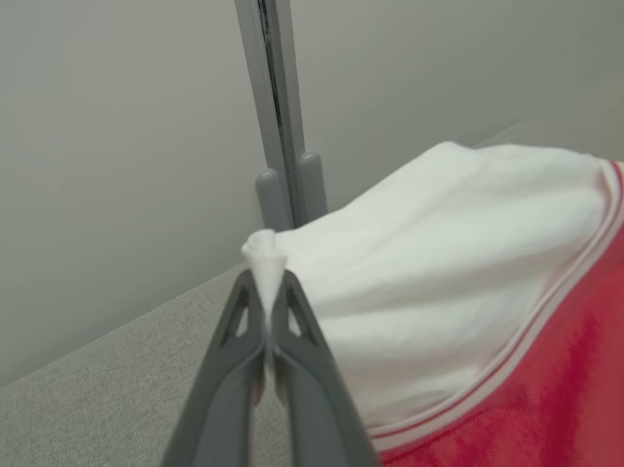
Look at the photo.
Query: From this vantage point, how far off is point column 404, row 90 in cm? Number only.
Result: 66.0
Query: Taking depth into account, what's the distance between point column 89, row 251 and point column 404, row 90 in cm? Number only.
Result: 51.2
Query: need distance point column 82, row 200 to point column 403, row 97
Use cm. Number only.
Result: 48.6
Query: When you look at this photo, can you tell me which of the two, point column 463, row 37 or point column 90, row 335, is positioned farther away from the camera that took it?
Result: point column 463, row 37
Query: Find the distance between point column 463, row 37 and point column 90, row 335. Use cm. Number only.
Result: 71.8
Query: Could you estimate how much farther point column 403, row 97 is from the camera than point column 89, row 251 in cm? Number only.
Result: 15.6
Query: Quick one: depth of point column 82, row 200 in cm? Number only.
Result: 47.2
